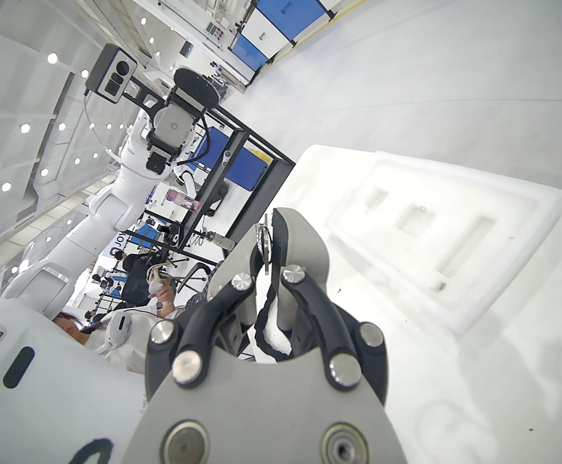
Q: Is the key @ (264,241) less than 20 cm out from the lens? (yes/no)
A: yes
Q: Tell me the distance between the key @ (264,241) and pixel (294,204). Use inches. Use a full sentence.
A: A string stretched from the key @ (264,241) to pixel (294,204) would measure 23.7 in.
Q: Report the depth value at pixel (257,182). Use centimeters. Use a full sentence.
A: Pixel (257,182) sits 238.7 cm from the camera.
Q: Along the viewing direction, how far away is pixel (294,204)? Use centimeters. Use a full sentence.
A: The camera is separated from pixel (294,204) by 70.1 cm.
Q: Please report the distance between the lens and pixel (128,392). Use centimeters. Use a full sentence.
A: Measured from the camera, pixel (128,392) is 38.1 cm away.
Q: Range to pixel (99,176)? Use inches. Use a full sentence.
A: Along the camera's viewing axis, pixel (99,176) is 222.4 in out.
